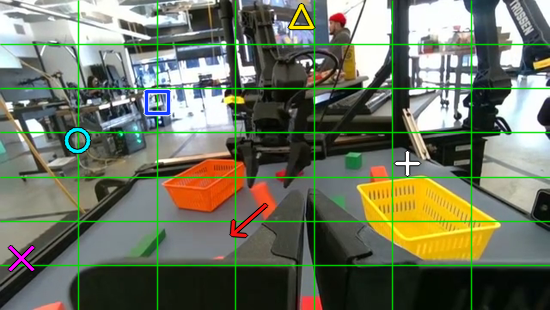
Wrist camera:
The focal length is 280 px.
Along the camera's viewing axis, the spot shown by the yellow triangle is 1.35 metres out.
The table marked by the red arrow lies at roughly 0.45 metres from the camera.
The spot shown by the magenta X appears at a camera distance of 2.03 metres.
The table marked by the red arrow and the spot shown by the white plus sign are 0.44 metres apart.
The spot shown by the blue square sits 4.70 metres from the camera.
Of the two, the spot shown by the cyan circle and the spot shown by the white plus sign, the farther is the spot shown by the cyan circle.
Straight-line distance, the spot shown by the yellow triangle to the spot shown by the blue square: 3.98 metres.
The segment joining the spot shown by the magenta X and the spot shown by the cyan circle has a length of 2.68 metres.
